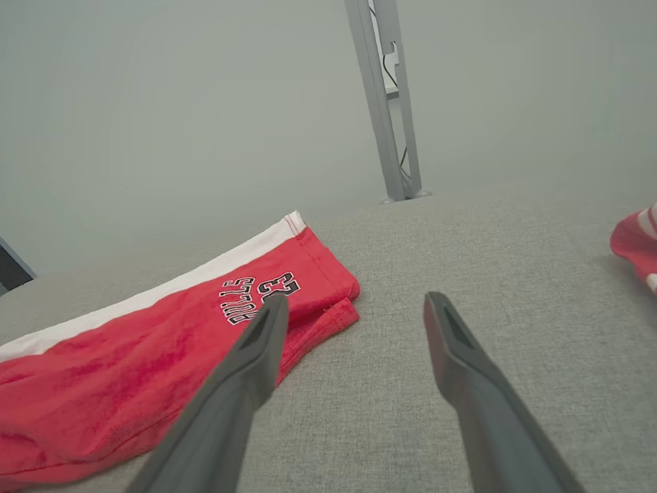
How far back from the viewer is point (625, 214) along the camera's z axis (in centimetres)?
24.3

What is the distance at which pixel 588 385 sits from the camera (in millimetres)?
143

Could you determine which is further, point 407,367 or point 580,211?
point 580,211

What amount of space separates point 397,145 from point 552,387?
0.556 m

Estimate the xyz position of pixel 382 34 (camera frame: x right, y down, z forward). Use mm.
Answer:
(87, -334, 552)

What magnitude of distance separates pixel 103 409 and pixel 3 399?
6.5 cm

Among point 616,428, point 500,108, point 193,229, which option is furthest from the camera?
point 193,229

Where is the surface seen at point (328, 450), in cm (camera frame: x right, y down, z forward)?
(0.0, 10.1, 15.9)

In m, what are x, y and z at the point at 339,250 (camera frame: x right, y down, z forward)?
(0.010, 0.005, 0.324)

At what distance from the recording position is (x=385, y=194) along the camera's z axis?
68.1 cm

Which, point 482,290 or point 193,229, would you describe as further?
point 193,229

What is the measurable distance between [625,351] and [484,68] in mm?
530

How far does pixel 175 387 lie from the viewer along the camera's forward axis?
0.661 feet

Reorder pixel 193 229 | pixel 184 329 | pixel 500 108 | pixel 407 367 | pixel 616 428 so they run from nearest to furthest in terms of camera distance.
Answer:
pixel 616 428, pixel 407 367, pixel 184 329, pixel 500 108, pixel 193 229

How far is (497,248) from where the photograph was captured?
253 millimetres

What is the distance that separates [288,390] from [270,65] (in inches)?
22.16

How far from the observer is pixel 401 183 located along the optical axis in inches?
26.35

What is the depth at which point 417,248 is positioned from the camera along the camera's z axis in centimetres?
28.7

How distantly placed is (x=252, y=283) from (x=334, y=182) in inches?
16.96

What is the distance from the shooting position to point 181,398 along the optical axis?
0.645 ft

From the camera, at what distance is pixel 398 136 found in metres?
0.630

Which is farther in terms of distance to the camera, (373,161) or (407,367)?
(373,161)

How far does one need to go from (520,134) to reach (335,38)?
351 mm
